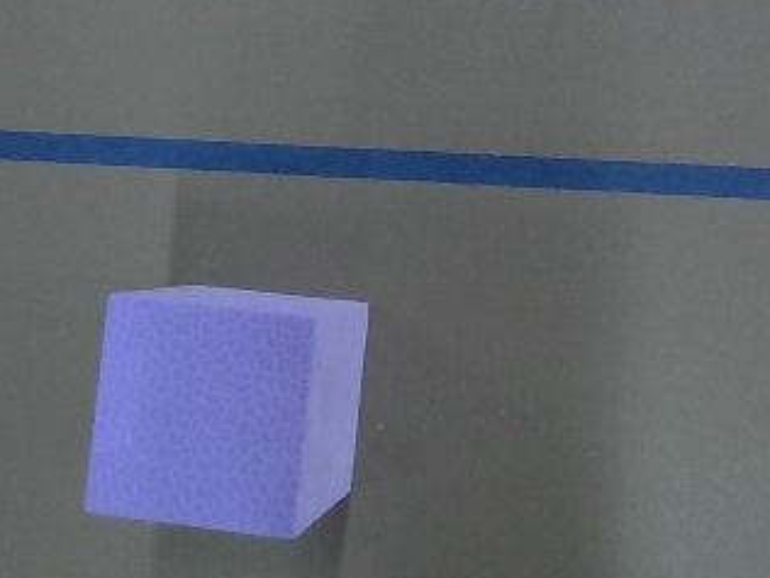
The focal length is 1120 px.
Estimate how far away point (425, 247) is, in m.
0.36
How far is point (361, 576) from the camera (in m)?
0.36
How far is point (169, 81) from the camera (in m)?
0.38
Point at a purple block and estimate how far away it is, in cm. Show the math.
Pixel: (225, 420)
Edge pixels: (98, 397), (355, 423)
Span in the image = sqrt((355 - 98)**2 + (423 - 397)**2) = 258 px
Actual span ~ 7.7 cm
Distance from the camera = focal length * actual span / span in the image = 1120 * 7.7 / 258 = 33.4 cm
